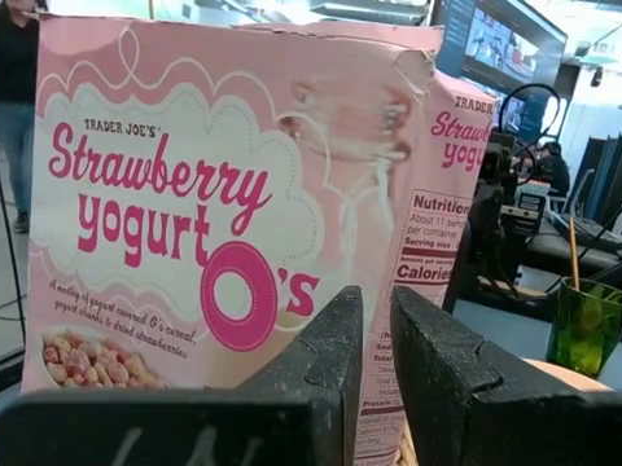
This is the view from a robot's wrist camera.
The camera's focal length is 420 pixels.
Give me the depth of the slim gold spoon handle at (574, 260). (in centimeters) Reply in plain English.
From the viewpoint of this photo, the slim gold spoon handle at (574, 260) is 53.9 centimeters away.
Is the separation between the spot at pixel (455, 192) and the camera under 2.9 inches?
no
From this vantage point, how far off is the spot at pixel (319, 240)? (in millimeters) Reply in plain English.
The distance between the lens and the spot at pixel (319, 240) is 139 millimeters.
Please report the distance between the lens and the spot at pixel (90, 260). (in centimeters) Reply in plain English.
The spot at pixel (90, 260) sits 20.1 centimeters from the camera.
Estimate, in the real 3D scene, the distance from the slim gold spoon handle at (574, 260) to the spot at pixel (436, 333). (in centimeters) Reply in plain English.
Measured point to point, the slim gold spoon handle at (574, 260) and the spot at pixel (436, 333) are 57.0 centimeters apart.
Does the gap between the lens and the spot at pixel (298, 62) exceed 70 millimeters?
yes
